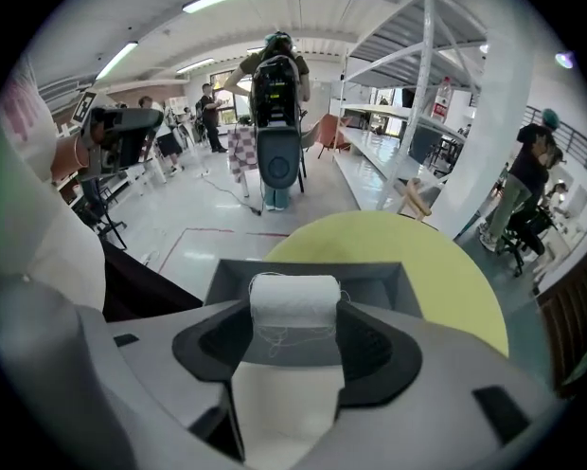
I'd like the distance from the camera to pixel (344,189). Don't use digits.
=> six feet
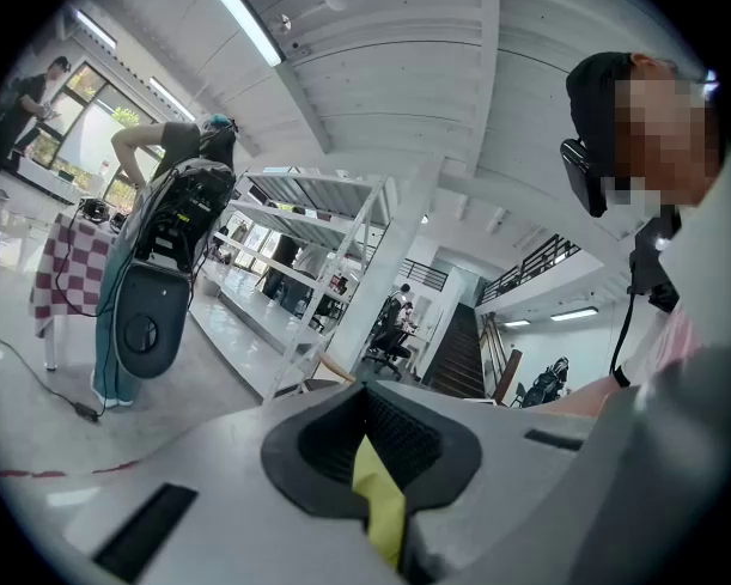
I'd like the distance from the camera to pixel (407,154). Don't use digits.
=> six feet
